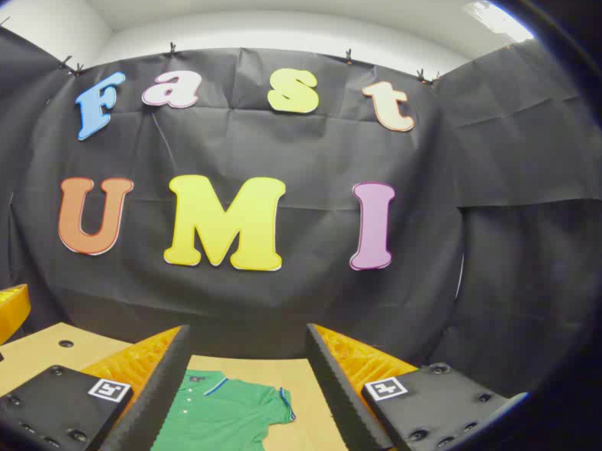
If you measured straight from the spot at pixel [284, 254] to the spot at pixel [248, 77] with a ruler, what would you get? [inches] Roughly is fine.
approx. 32 inches

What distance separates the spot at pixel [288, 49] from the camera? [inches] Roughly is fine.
approx. 38 inches

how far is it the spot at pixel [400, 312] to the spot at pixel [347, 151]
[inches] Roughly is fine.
approx. 27 inches

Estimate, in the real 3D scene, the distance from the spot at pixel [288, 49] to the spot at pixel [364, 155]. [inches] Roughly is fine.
approx. 31 inches

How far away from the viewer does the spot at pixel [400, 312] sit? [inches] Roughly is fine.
approx. 31 inches

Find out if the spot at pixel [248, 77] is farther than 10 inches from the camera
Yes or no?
yes

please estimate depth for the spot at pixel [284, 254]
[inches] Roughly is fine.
approx. 29 inches

